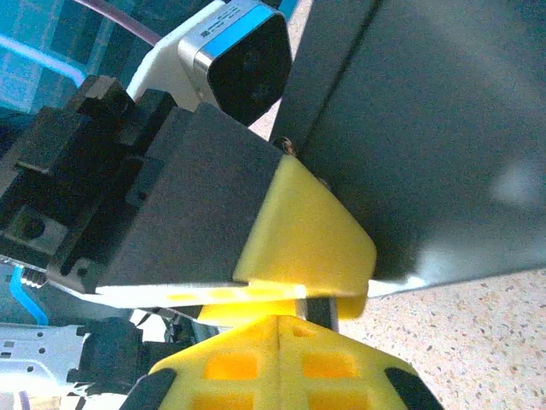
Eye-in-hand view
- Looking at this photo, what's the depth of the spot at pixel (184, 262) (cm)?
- About 8.0 cm from the camera.
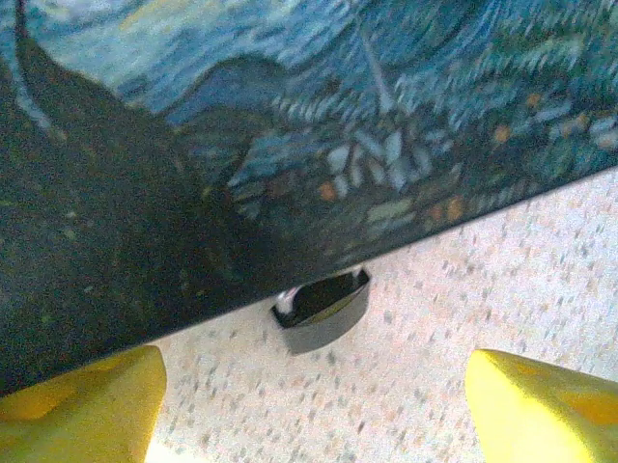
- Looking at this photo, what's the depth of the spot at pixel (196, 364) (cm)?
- About 12.8 cm from the camera.
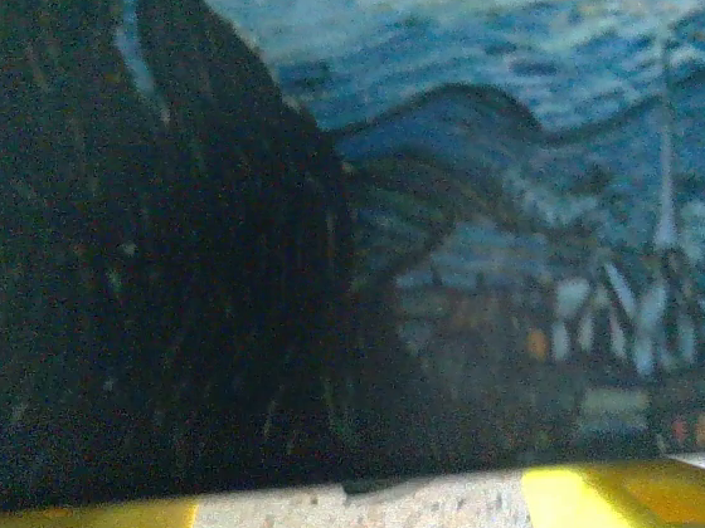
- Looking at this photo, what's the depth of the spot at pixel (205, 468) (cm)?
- About 4.7 cm from the camera.
